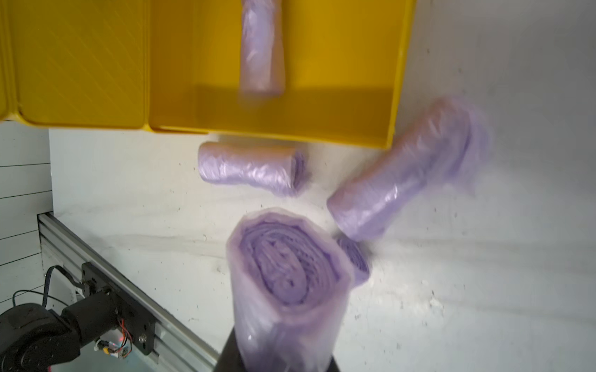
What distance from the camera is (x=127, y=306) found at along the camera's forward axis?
0.345 m

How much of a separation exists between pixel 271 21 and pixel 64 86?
0.138m

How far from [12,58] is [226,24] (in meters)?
0.160

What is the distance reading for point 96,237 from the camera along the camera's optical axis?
1.232 feet

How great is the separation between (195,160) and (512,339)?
303mm

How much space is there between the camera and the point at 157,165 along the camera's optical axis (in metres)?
0.291

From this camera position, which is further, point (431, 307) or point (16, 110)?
point (431, 307)

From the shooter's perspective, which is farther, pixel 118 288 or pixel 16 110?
pixel 118 288

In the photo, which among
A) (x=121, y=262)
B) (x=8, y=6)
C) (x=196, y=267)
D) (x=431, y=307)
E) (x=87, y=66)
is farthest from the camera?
(x=121, y=262)

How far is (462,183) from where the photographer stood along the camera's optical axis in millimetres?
170

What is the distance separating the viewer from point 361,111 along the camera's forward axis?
18.7 cm

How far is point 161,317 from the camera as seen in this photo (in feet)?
1.056

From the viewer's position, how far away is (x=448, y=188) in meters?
0.173

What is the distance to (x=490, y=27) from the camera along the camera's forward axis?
15.5 cm

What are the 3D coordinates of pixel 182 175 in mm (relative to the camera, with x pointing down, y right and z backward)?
(-12, -141, -275)

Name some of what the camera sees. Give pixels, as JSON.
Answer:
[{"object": "lilac roll", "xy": [289, 272]}]

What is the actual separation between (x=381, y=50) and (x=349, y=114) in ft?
0.148

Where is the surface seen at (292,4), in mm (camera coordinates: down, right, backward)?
(-139, -6, -198)
